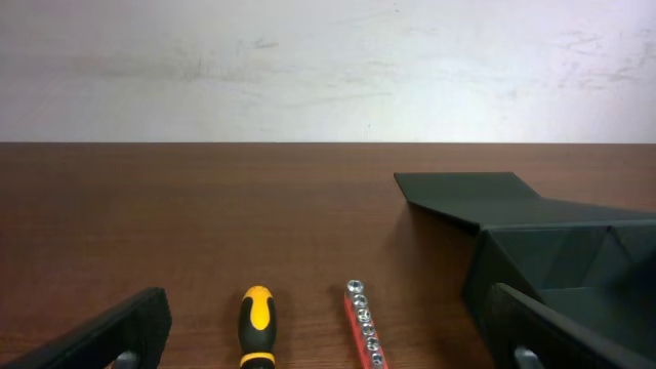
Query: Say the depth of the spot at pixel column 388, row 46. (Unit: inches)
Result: I'd estimate 22.2 inches.
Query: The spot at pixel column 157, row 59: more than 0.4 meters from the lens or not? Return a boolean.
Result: True
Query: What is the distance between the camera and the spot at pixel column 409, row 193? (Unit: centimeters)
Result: 49.4 centimeters from the camera.
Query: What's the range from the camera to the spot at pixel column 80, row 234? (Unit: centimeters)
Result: It's 38.3 centimeters away.
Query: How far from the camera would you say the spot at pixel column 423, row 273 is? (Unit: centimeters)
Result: I'd estimate 35.5 centimeters.
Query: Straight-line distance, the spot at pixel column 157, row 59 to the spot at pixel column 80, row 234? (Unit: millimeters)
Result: I'd say 305 millimeters.
